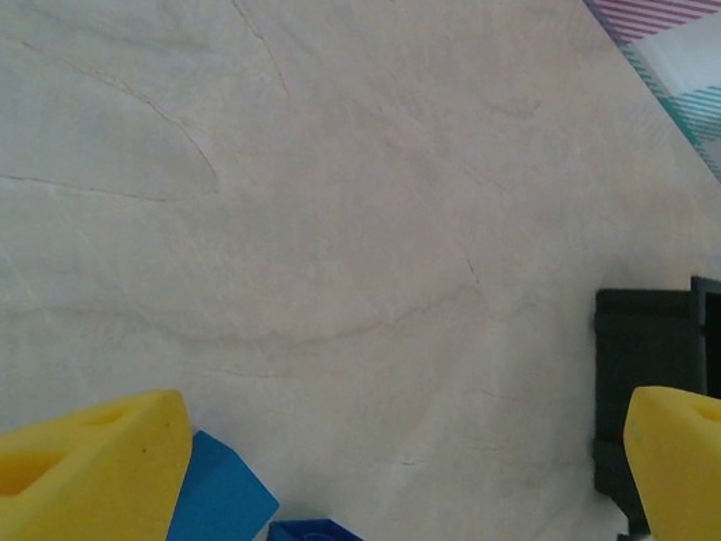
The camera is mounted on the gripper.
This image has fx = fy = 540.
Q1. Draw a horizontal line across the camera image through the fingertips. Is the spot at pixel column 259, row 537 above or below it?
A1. below

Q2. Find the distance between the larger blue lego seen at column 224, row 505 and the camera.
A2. 7.4 inches

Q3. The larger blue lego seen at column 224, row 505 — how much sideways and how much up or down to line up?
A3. left 2.5 inches, down 4.0 inches

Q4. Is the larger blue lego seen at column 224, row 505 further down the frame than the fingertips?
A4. yes

